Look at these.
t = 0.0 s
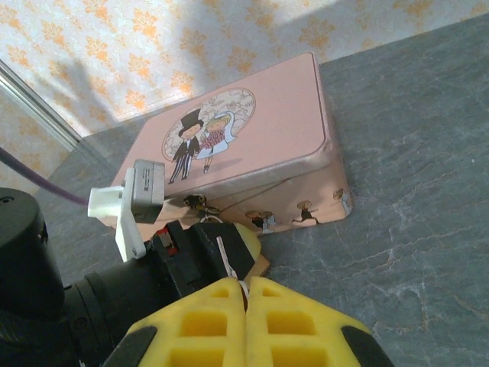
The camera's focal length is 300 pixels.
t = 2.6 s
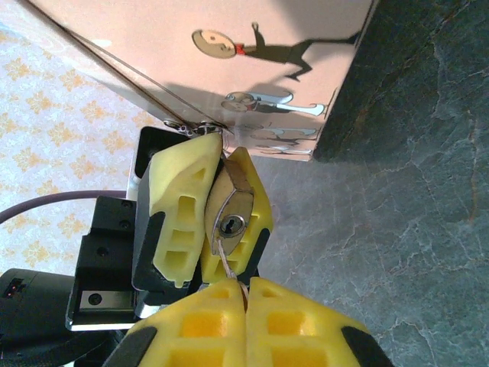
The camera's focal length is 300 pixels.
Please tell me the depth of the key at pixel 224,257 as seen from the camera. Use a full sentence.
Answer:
The camera depth at the key at pixel 224,257 is 4.8in.
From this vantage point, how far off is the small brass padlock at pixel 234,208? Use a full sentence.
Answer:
The camera depth at the small brass padlock at pixel 234,208 is 4.5in.
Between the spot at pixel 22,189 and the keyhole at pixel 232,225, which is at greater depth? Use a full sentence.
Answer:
In this photo, of the spot at pixel 22,189 and the keyhole at pixel 232,225, the more distant one is the spot at pixel 22,189.
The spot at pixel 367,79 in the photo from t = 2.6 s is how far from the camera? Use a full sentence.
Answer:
The photo places the spot at pixel 367,79 in the photo from t = 2.6 s at a depth of 7.8in.
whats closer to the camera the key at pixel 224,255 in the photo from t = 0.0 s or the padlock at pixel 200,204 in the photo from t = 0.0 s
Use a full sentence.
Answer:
Looking at the key at pixel 224,255 in the photo from t = 0.0 s and the padlock at pixel 200,204 in the photo from t = 0.0 s, what sits nearer the lens is the key.
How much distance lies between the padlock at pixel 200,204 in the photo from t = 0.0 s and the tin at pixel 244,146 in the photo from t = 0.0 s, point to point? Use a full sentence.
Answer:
The direct distance between the padlock at pixel 200,204 in the photo from t = 0.0 s and the tin at pixel 244,146 in the photo from t = 0.0 s works out to 2.5in.
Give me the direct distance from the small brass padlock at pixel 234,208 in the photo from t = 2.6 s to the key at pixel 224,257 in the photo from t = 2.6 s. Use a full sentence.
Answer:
The distance separating the small brass padlock at pixel 234,208 in the photo from t = 2.6 s and the key at pixel 224,257 in the photo from t = 2.6 s is roughly 0.9in.
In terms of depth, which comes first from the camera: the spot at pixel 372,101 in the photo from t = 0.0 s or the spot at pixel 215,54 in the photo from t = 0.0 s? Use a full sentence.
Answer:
Between the spot at pixel 372,101 in the photo from t = 0.0 s and the spot at pixel 215,54 in the photo from t = 0.0 s, the one more in the foreground is the spot at pixel 372,101 in the photo from t = 0.0 s.
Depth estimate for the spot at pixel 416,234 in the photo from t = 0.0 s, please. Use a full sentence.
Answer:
The spot at pixel 416,234 in the photo from t = 0.0 s has a depth from the camera of 9.1in.
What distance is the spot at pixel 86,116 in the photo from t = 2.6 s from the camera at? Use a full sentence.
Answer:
The spot at pixel 86,116 in the photo from t = 2.6 s appears at a camera distance of 29.1in.
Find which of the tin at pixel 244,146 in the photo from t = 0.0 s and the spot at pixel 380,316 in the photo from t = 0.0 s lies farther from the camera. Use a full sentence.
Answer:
Between the tin at pixel 244,146 in the photo from t = 0.0 s and the spot at pixel 380,316 in the photo from t = 0.0 s, the object deeper in the scene is the tin at pixel 244,146 in the photo from t = 0.0 s.
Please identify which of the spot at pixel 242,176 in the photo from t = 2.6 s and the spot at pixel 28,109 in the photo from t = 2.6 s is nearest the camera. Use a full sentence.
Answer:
In the depth comparison of the spot at pixel 242,176 in the photo from t = 2.6 s and the spot at pixel 28,109 in the photo from t = 2.6 s, the closer one is the spot at pixel 242,176 in the photo from t = 2.6 s.
